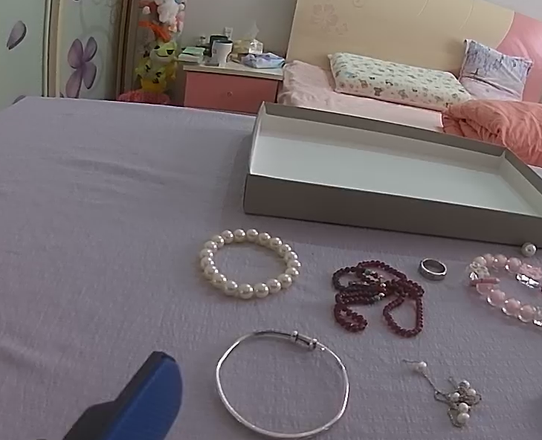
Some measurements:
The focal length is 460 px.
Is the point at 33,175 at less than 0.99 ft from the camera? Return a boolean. False
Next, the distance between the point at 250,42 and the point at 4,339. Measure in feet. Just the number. 7.0
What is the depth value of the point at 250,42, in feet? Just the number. 7.0
